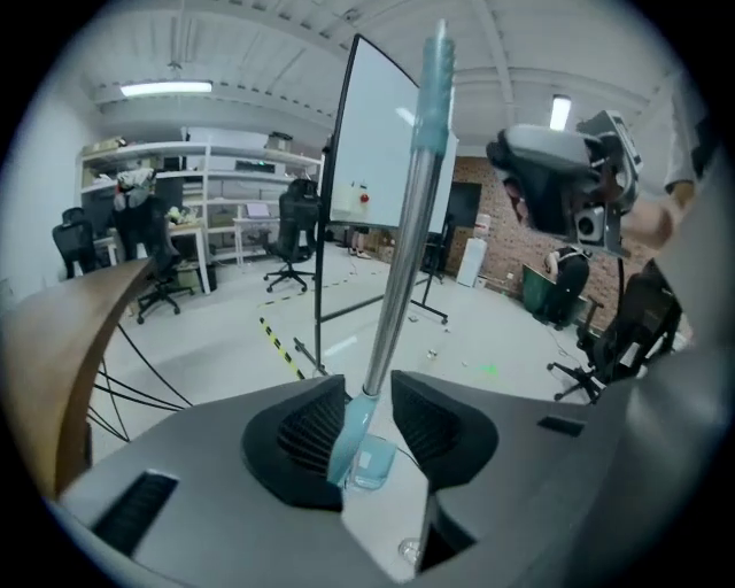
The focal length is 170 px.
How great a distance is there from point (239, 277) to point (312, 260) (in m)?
1.358

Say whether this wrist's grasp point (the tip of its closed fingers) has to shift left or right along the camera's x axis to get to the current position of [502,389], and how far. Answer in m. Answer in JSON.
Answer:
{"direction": "right", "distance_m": 0.871}

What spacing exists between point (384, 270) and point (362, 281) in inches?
31.76

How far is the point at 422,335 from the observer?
4.540 ft

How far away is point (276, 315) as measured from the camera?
138.2cm

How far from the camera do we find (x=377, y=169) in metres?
0.670

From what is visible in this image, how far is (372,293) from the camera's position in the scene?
205.6 cm

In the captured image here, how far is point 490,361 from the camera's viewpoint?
1.141 metres

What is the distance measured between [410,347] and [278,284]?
1.649 m

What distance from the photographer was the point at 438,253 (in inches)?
59.66

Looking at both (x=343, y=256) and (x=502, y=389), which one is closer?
(x=502, y=389)

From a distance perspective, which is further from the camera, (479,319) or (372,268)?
(372,268)

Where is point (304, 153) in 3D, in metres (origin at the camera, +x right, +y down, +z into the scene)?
(-1.440, -3.067, 3.159)

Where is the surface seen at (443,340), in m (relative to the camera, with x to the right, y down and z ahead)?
(0.629, 0.430, 1.356)

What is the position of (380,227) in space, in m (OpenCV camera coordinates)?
(0.059, -0.310, 0.838)

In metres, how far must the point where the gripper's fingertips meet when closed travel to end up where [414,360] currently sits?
1.136

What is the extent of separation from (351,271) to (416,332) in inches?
63.72

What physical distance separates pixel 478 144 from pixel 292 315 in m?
4.115

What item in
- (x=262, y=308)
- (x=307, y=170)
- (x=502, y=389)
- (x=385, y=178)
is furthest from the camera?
(x=307, y=170)

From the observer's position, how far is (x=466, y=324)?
1.632m

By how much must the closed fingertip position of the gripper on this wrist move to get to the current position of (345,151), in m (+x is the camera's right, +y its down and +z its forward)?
(-0.095, -0.561, 0.420)

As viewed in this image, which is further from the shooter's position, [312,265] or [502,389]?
[312,265]

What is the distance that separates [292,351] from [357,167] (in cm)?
109.7

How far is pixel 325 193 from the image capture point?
55.4cm

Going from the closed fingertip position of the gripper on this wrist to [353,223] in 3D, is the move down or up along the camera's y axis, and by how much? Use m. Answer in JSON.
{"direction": "up", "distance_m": 0.330}

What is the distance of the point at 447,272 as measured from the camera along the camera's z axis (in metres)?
3.418

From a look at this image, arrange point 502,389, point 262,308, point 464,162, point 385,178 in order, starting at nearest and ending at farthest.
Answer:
point 385,178 < point 502,389 < point 262,308 < point 464,162
